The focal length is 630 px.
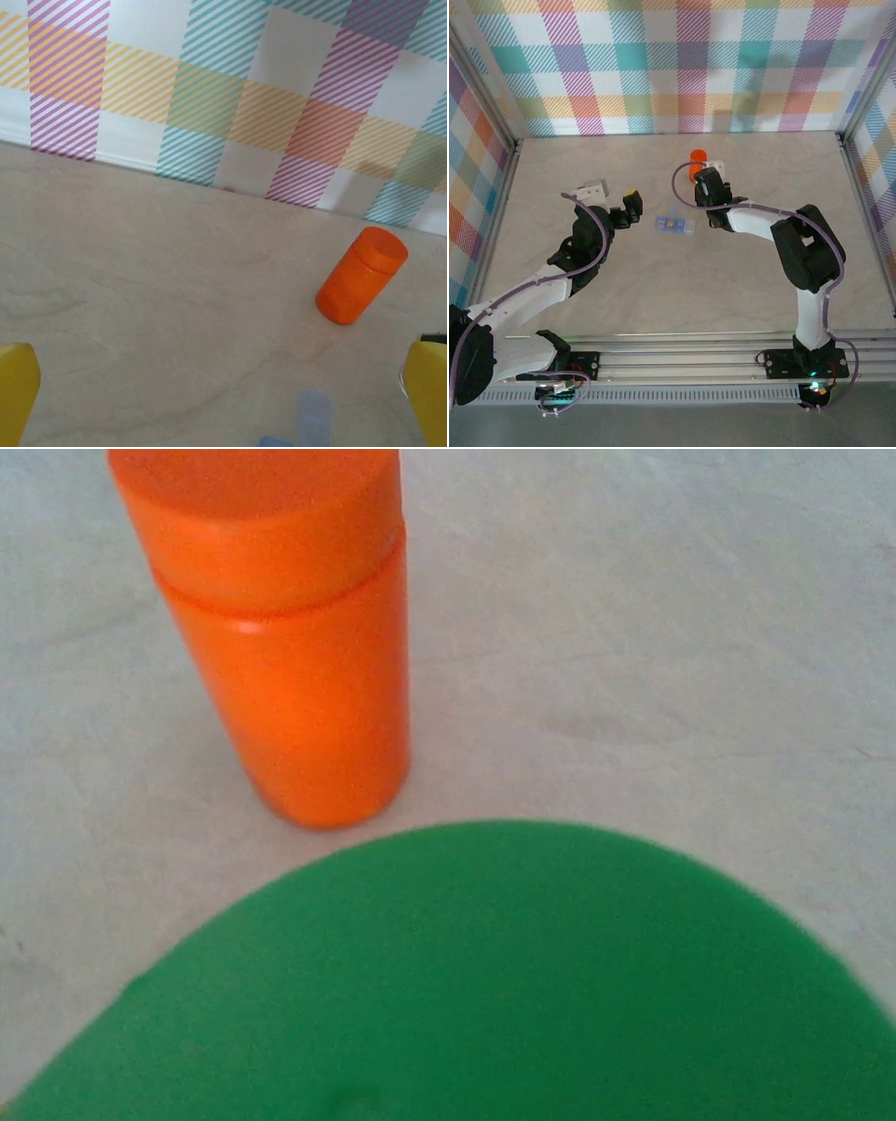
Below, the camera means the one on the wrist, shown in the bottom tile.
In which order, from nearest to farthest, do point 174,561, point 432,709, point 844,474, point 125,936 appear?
point 174,561 < point 125,936 < point 432,709 < point 844,474

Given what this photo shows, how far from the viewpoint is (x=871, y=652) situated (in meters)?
0.23

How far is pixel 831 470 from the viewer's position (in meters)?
0.29

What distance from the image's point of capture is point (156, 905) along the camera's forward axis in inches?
6.93

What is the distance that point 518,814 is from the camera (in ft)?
0.64

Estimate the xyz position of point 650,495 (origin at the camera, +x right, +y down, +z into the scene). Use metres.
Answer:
(0.087, -0.125, 0.275)

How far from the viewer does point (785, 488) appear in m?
0.28

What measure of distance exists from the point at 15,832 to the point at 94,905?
3.8 centimetres

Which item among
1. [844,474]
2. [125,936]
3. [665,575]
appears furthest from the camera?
[844,474]

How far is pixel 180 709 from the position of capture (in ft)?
0.69

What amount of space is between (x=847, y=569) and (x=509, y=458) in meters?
0.15

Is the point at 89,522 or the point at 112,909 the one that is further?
the point at 89,522

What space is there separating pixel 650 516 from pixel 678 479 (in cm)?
3.0

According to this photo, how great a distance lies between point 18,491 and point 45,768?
0.15 m

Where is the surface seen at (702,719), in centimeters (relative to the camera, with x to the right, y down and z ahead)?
(8.7, -2.2, 21.7)

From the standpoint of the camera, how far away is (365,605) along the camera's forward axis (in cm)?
12.2

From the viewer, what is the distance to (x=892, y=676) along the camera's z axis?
0.23m

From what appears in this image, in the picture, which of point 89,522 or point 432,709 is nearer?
point 432,709

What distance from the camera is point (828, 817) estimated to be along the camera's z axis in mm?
200

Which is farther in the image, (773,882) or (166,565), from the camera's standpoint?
(773,882)

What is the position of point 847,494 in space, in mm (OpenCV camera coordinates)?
(174, -127, 281)

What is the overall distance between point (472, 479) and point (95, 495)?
0.533ft

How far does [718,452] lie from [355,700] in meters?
0.25
